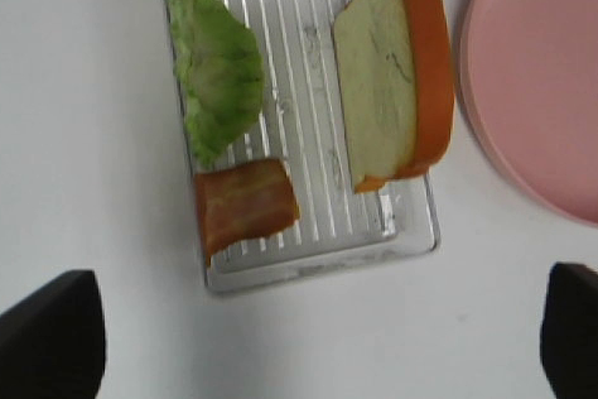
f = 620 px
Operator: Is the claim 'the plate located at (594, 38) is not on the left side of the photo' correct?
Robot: yes
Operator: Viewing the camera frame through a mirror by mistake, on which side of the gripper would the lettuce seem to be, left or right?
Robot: right
